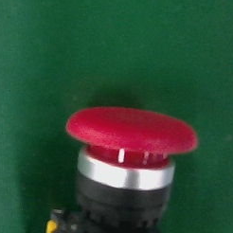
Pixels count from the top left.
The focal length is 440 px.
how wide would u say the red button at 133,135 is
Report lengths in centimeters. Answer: My estimate is 1.8 cm.
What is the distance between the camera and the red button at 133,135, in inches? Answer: It's 5.1 in away.
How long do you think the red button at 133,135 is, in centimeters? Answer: Estimated 4.0 cm.
